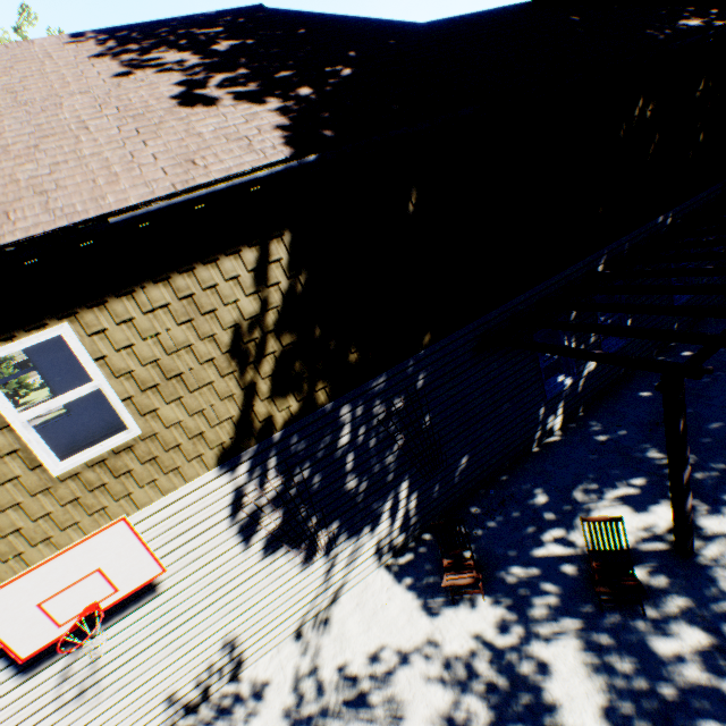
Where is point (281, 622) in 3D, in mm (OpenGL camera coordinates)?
(-1395, -4457, -6242)

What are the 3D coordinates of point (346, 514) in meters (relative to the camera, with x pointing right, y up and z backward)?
(-0.29, -2.68, -6.43)

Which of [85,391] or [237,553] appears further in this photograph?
[237,553]

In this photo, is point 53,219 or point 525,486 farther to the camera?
point 525,486

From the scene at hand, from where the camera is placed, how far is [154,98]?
5.79m

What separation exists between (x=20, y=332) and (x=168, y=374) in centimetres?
155

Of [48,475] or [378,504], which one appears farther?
[378,504]

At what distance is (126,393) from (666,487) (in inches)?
342

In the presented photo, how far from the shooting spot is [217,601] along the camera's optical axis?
5672 millimetres

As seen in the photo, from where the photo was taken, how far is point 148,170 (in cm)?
454

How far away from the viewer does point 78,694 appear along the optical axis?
5043 millimetres

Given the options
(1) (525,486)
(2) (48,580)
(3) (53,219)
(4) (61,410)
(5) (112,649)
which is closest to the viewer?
(3) (53,219)

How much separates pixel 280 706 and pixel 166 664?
184cm

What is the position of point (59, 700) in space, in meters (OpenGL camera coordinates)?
(-4.14, -4.60, -4.95)

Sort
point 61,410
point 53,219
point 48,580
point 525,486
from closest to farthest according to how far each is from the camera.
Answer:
point 53,219
point 48,580
point 525,486
point 61,410

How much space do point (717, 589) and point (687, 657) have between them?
108 centimetres

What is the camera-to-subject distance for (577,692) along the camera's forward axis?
441cm

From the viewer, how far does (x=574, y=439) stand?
8.12 metres

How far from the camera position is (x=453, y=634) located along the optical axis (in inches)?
215

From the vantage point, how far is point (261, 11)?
860 centimetres

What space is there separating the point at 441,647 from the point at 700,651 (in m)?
3.14

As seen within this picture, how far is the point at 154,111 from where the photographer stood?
18.1ft

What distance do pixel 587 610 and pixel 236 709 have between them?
546cm
